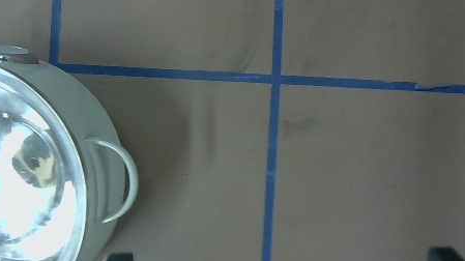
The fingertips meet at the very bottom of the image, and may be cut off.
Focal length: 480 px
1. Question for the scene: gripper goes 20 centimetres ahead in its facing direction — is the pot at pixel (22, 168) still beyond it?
yes
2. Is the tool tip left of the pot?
no
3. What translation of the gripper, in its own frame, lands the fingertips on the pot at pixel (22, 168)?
left by 22.5 centimetres / down by 5.2 centimetres / forward by 29.9 centimetres
